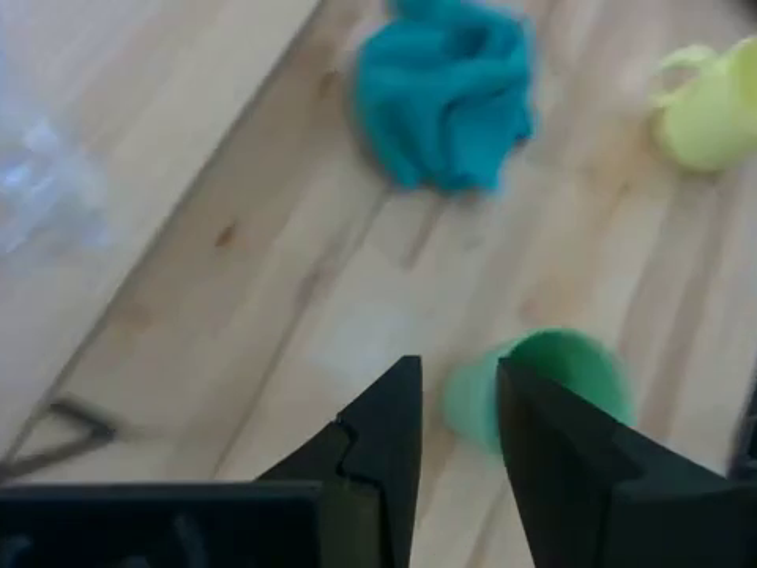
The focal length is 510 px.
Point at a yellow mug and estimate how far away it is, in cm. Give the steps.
Position in the image: (748, 112)
Opposite edges: (727, 53), (744, 157)
Size in pixels = √((744 − 727)² + (157 − 53)²) = 105 px
Actual size ≈ 8.4 cm
Distance = focal length × actual size ÷ size in pixels = 510 × 8.4 ÷ 105 = 40.8 cm
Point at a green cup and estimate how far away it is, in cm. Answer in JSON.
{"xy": [565, 357], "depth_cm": 29.8}
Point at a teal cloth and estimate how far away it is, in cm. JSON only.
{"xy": [443, 79], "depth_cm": 35.1}
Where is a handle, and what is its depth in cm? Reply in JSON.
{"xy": [696, 56], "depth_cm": 49.0}
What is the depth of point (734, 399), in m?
0.441
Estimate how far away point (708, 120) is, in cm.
41.2
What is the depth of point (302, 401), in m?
0.351
